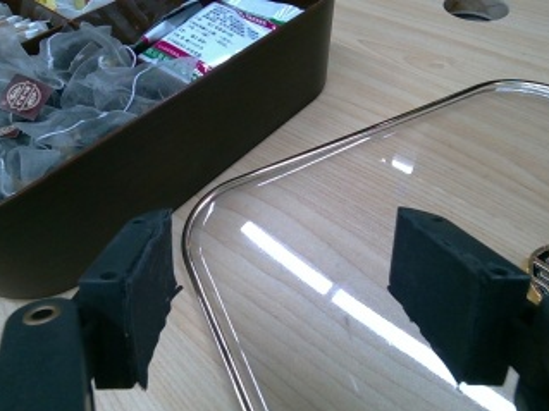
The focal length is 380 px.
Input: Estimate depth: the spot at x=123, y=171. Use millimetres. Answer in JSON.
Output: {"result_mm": 152}
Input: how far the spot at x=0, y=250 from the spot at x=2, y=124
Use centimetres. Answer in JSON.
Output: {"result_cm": 7.8}
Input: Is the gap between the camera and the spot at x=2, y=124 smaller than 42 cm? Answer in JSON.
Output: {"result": true}
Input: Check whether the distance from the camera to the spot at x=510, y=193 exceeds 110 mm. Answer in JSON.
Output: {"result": true}
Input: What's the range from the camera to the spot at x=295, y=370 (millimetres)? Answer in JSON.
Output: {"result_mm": 148}
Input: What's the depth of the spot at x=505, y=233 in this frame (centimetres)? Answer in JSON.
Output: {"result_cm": 18.6}
